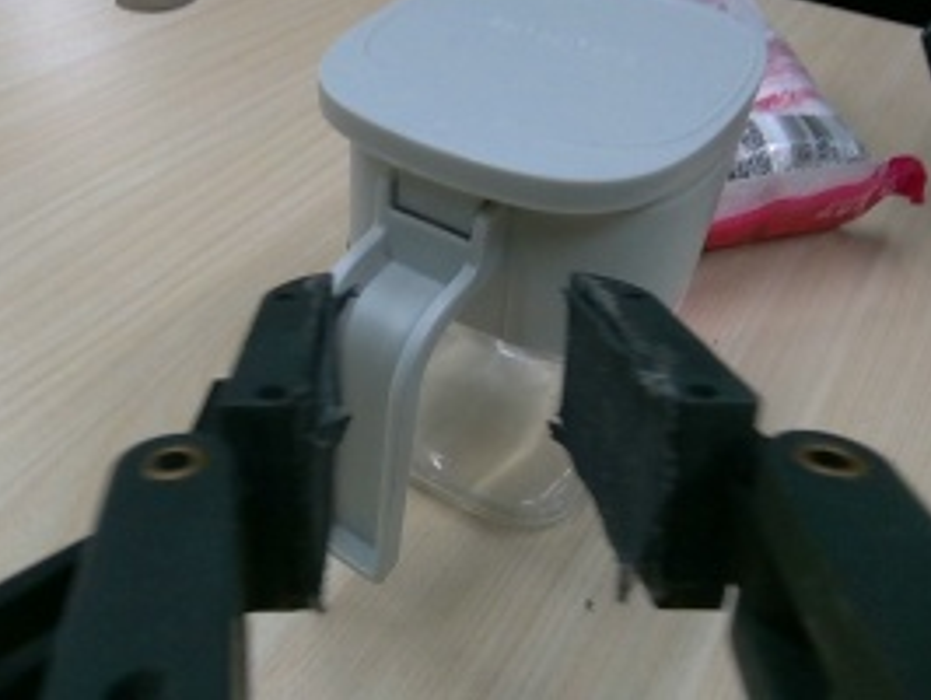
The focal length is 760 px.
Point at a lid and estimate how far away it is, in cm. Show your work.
Position in the image: (547, 85)
Endpoints: (336, 38), (737, 135)
Apparent span = sqrt((737 - 336)**2 + (135 - 38)**2) = 413 px
Actual span ~ 7.7 cm
Depth = focal length * actual span / apparent span = 760 * 7.7 / 413 = 14.2 cm
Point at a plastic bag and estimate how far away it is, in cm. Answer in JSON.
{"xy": [806, 183], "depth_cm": 25.0}
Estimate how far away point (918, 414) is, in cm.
23.0
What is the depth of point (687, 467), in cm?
7.5
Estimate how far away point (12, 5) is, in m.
0.451
